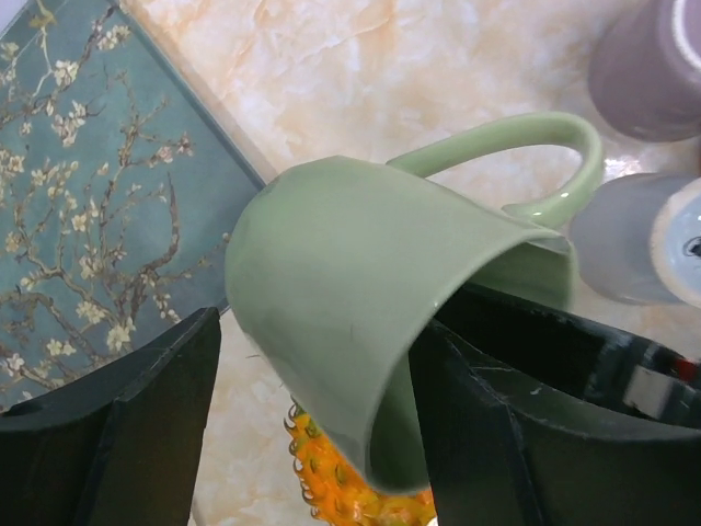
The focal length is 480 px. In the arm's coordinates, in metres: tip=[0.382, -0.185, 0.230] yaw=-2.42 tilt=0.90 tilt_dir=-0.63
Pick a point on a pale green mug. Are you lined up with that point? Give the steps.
Pale green mug: pixel (330, 274)
Spot straight below the gripper: (310, 324)
Error right in the image ≈ 0.011 m
Error up in the image ≈ 0.016 m
Image right, in the arm's axes = (cos(yaw), sin(yaw)) = (cos(-2.42), sin(-2.42)) = (-0.751, -0.661)
Image up, in the arm's axes = (-sin(yaw), cos(yaw)) = (0.661, -0.751)
Move = error right × image right + error up × image up = 0.011 × (-0.751, -0.661) + 0.016 × (0.661, -0.751) = (0.002, -0.019) m
New position = tip + move = (0.382, -0.185) + (0.002, -0.019) = (0.384, -0.204) m
Distance to move = √(0.002² + (-0.019)²) = 0.019 m
Lined up (within 0.02 m)? 0.019 < 0.02, so yes
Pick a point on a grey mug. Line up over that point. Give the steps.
Grey mug: pixel (671, 235)
Spot straight below the gripper: (310, 324)
Error right in the image ≈ 0.146 m
Error up in the image ≈ 0.033 m
Image right, in the arm's axes = (cos(yaw), sin(yaw)) = (cos(-2.42), sin(-2.42)) = (-0.751, -0.661)
Image up, in the arm's axes = (-sin(yaw), cos(yaw)) = (0.661, -0.751)
Move = error right × image right + error up × image up = 0.146 × (-0.751, -0.661) + 0.033 × (0.661, -0.751) = (-0.088, -0.121) m
New position = tip + move = (0.382, -0.185) + (-0.088, -0.121) = (0.294, -0.306) m
Distance to move = √((-0.088)² + (-0.121)²) = 0.150 m
Lined up already (within 0.02 m)? 0.150 ≥ 0.02, so no
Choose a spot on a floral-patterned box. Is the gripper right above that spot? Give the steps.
Floral-patterned box: pixel (2, 219)
Spot straight below the gripper: (310, 324)
Error right in the image ≈ -0.342 m
Error up in the image ≈ 0.059 m
Image right, in the arm's axes = (cos(yaw), sin(yaw)) = (cos(-2.42), sin(-2.42)) = (-0.751, -0.661)
Image up, in the arm's axes = (-sin(yaw), cos(yaw)) = (0.661, -0.751)
Move = error right × image right + error up × image up = -0.342 × (-0.751, -0.661) + 0.059 × (0.661, -0.751) = (0.296, 0.182) m
New position = tip + move = (0.382, -0.185) + (0.296, 0.182) = (0.678, -0.003) m
Distance to move = √(0.296² + 0.182²) = 0.347 m
Lined up (within 0.02 m)? 0.347 ≥ 0.02, so no
